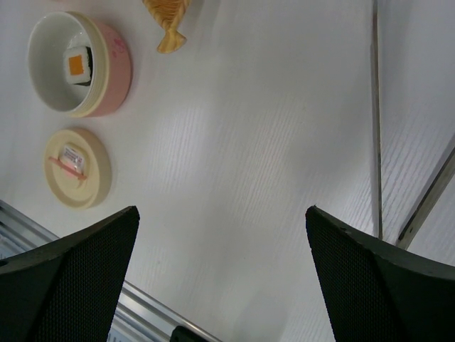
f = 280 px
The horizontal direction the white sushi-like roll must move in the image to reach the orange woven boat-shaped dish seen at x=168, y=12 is right.
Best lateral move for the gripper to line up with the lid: left.
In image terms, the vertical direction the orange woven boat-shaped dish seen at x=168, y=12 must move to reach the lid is down.
